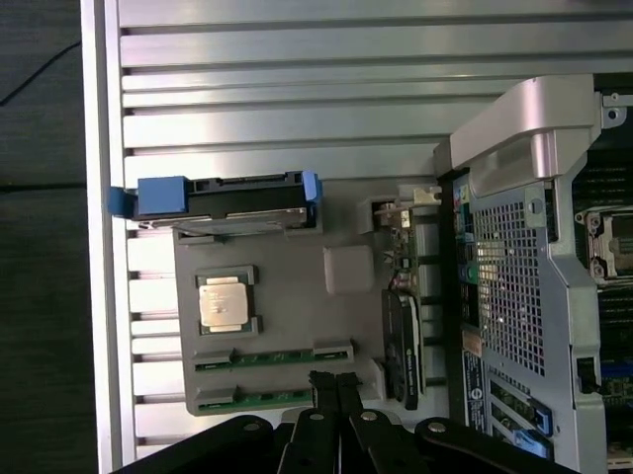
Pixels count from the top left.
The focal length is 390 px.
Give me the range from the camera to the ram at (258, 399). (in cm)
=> 35.4cm
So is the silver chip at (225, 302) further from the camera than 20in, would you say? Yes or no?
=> no
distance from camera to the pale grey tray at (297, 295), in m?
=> 0.369m
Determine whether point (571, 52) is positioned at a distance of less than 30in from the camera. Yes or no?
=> yes
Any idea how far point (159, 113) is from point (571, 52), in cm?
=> 41.8cm
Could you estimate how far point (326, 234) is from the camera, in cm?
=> 37.3cm
